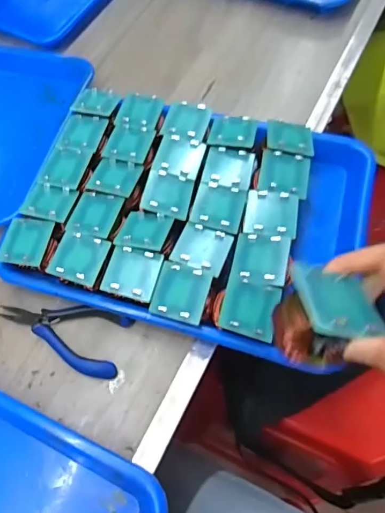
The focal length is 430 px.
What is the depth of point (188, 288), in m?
0.388
